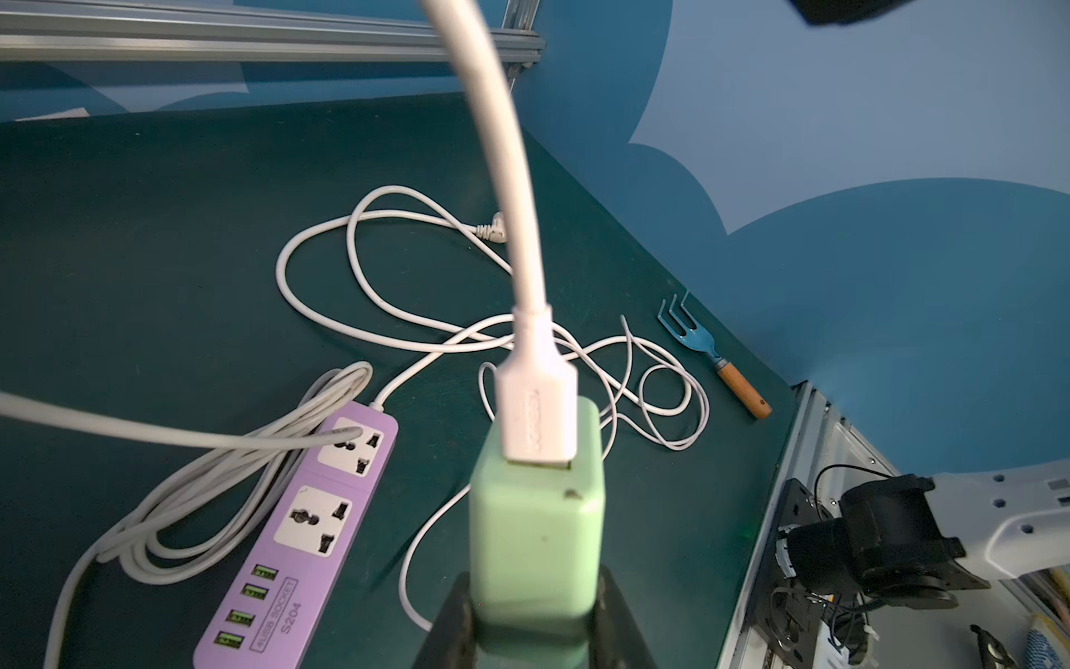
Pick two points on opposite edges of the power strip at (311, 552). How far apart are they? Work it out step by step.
Real size ≈ 5.0 cm
Endpoints: (264, 527), (340, 568)
Size in pixels = √((340 - 264)² + (568 - 527)²) = 86 px
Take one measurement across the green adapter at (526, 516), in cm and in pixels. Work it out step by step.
Real size ≈ 2.5 cm
Endpoints: (470, 516), (603, 516)
Size in pixels = 603 - 470 = 133 px
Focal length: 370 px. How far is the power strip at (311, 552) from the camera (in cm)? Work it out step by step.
Distance from the camera = focal length × real size / size in pixels = 370 × 5.0 / 86 = 21.5 cm
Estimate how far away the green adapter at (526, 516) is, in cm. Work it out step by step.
Distance from the camera = focal length × real size / size in pixels = 370 × 2.5 / 133 = 7.0 cm
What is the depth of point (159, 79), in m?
0.351
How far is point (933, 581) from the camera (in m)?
0.284
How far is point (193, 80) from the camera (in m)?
0.367
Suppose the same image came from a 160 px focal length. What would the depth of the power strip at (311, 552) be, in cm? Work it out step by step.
Distance from the camera = focal length × real size / size in pixels = 160 × 5.0 / 86 = 9.3 cm
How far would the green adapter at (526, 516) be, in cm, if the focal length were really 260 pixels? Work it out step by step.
Distance from the camera = focal length × real size / size in pixels = 260 × 2.5 / 133 = 4.9 cm
